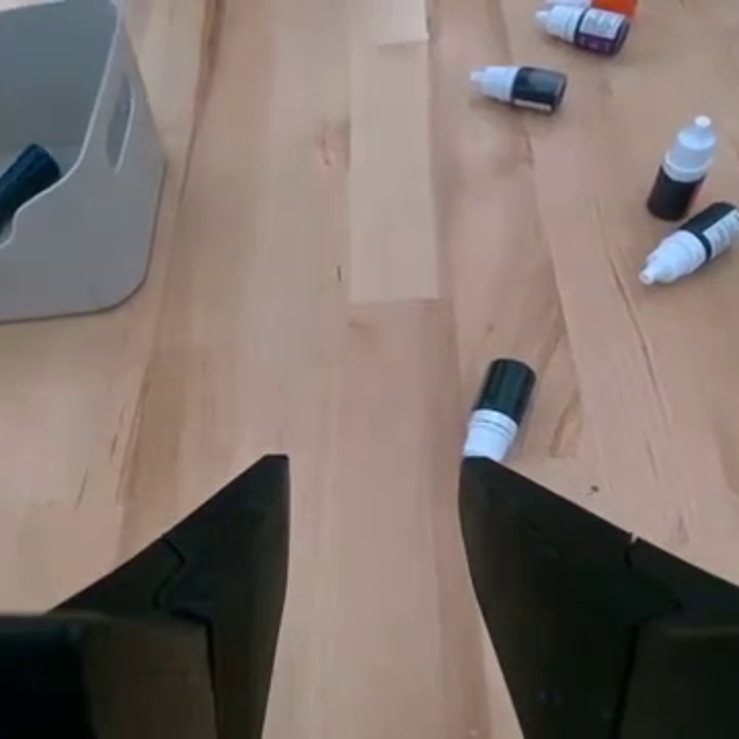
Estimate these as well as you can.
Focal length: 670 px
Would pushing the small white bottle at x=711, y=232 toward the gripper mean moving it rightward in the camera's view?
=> no
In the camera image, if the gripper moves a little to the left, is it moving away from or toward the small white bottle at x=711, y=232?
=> away from
